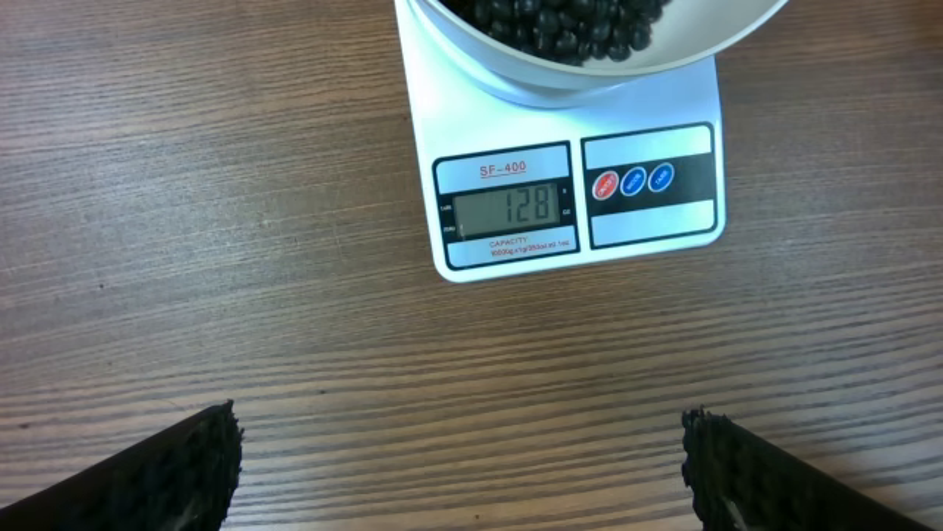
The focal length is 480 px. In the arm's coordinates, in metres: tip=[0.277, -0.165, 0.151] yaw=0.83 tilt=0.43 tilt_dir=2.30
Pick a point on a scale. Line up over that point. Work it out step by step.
Scale: at (647, 221)
Going straight down, the gripper lands at: (456, 320)
Error right in the picture ≈ 0.097 m
Error up in the picture ≈ 0.053 m
Picture right, in the arm's axes = (cos(yaw), sin(yaw)) = (cos(0.83), sin(0.83)) = (0.675, 0.738)
Picture up, in the arm's axes = (-sin(yaw), cos(yaw)) = (-0.738, 0.675)
Move = error right · picture right + error up · picture up = 0.097 · (0.675, 0.738) + 0.053 · (-0.738, 0.675) = (0.026, 0.107) m
Goal = tip + move = (0.277, -0.165) + (0.026, 0.107) = (0.303, -0.058) m
Distance to move = √(0.026² + 0.107²) = 0.110 m
Lined up before the move (within 0.02 m)? 0.110 ≥ 0.02, so no
